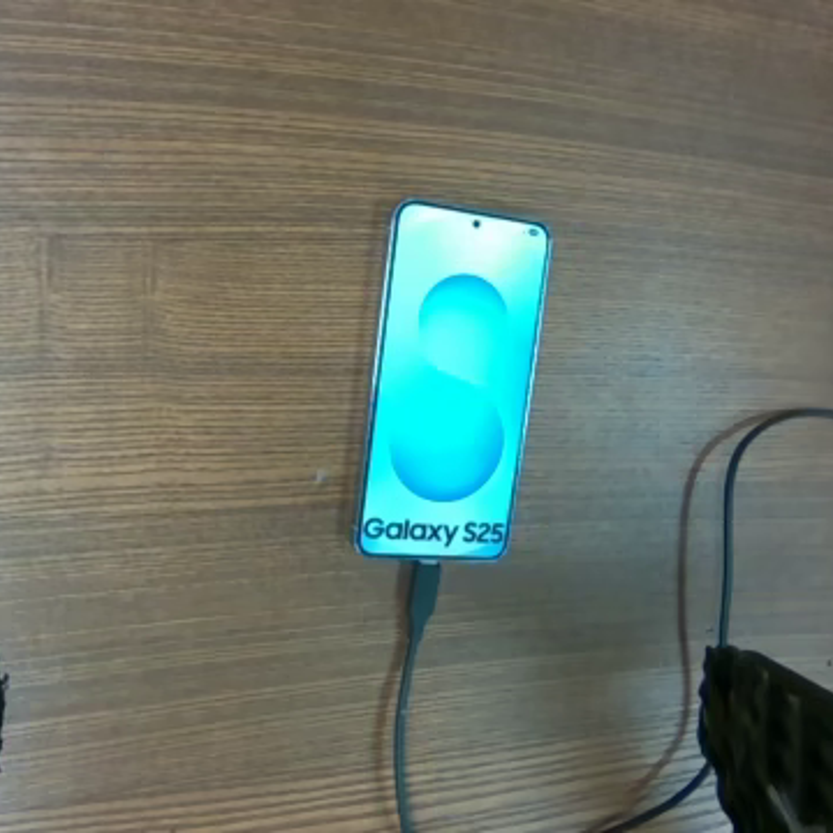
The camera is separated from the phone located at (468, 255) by 0.307 metres.
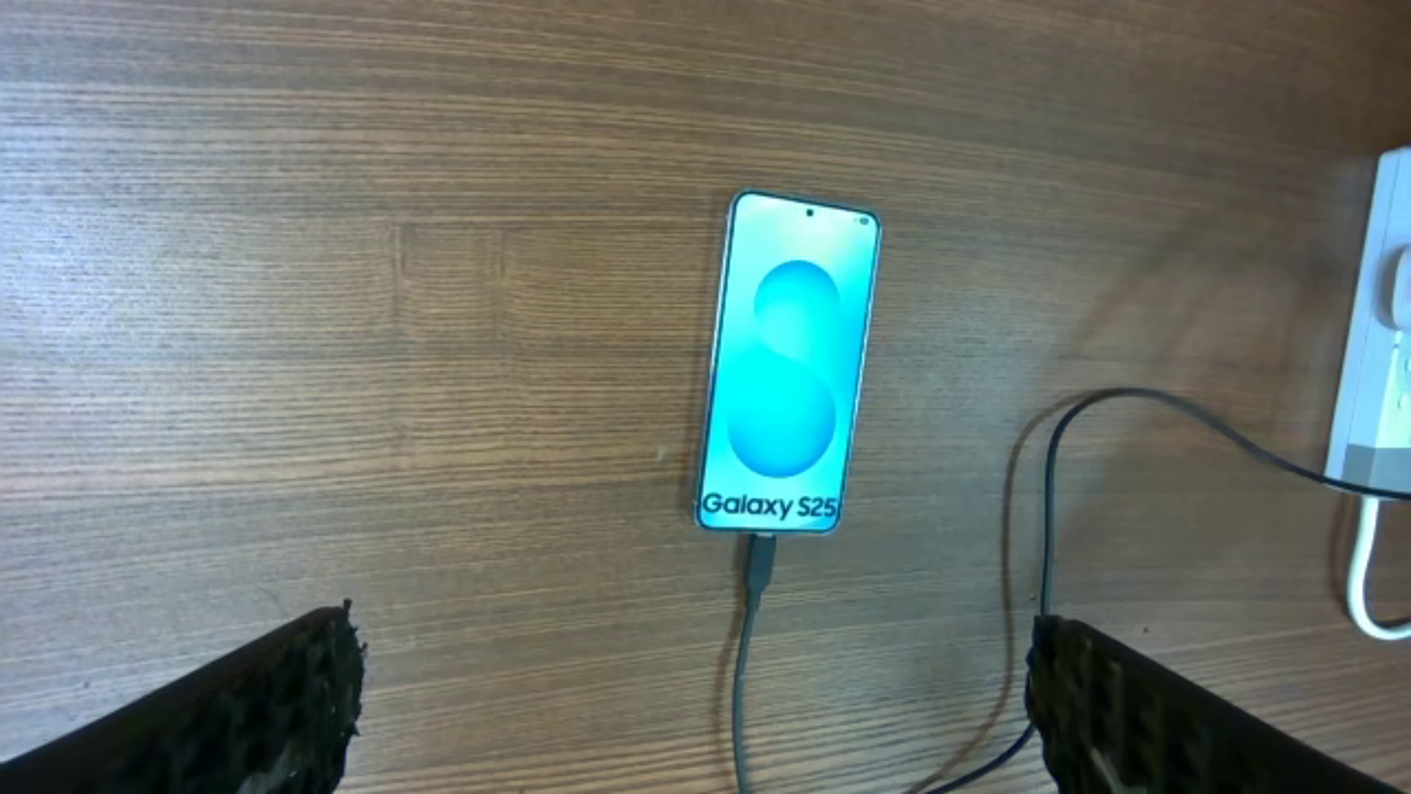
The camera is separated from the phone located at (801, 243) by 0.308 metres.
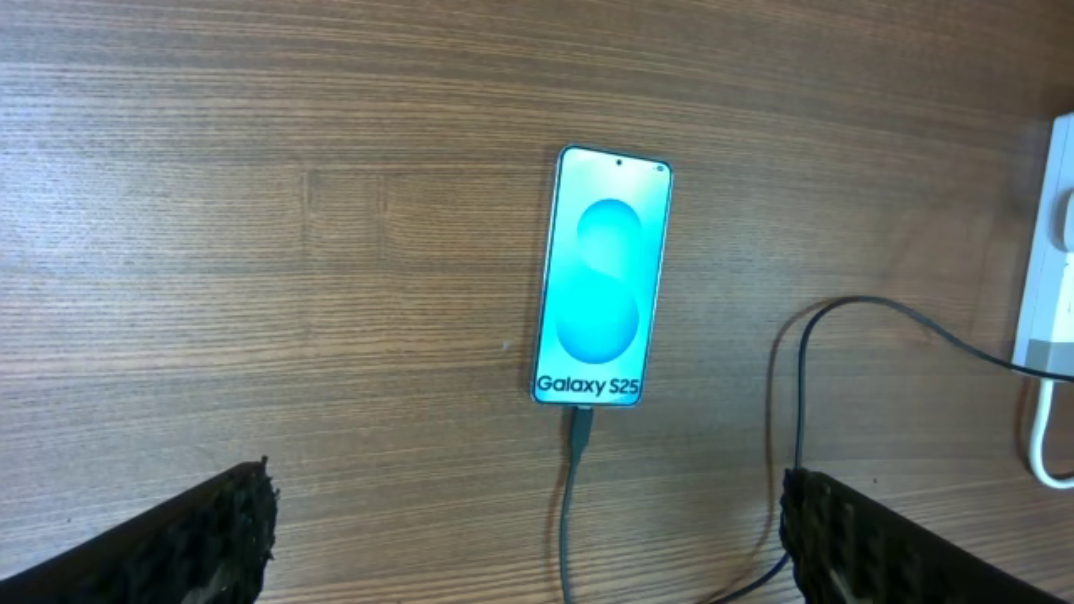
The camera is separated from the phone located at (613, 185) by 0.307 metres.
